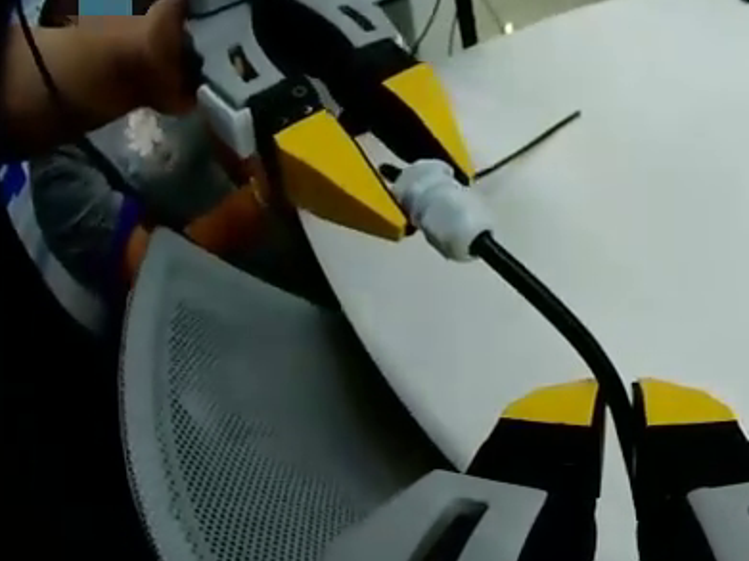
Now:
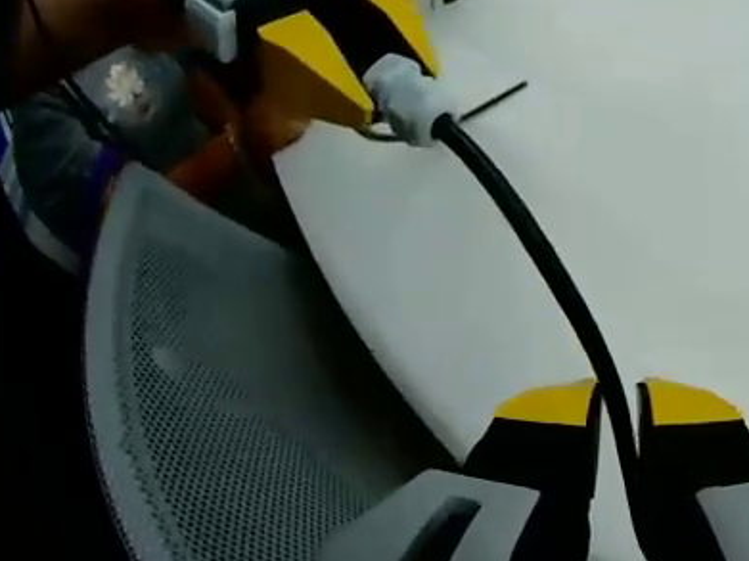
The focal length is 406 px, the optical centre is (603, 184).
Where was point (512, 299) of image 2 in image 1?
[544, 353]
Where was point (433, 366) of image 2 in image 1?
[469, 419]
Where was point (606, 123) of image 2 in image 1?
[630, 170]
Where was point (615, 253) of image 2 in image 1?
[644, 305]
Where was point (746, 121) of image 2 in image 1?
out of view
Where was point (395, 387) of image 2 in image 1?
[431, 439]
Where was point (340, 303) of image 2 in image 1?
[373, 357]
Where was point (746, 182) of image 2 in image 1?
out of view
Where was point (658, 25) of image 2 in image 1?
[676, 63]
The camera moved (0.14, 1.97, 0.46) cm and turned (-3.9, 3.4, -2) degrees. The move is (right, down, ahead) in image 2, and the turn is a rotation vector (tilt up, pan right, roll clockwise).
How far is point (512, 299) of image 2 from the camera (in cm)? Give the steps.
Same point in image 1: (544, 353)
Lens distortion: too large to triangulate
Estimated depth: about 26.2 cm
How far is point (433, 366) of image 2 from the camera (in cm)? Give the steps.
Same point in image 1: (469, 419)
Lens distortion: too large to triangulate
Estimated depth: about 22.1 cm
